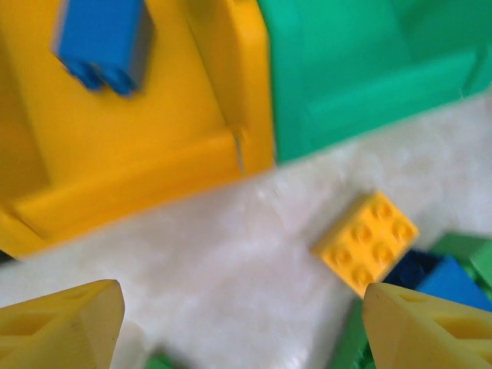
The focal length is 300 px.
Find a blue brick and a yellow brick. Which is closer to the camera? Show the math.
Blue brick: at (104, 41), depth ~ 13.4 cm
Yellow brick: at (367, 241), depth ~ 15.5 cm
Compare the depths: 13.4 < 15.5
Answer: blue brick
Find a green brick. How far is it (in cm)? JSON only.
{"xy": [472, 250], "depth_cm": 15.4}
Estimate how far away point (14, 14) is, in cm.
16.2
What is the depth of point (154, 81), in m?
0.167
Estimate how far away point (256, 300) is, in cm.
16.9
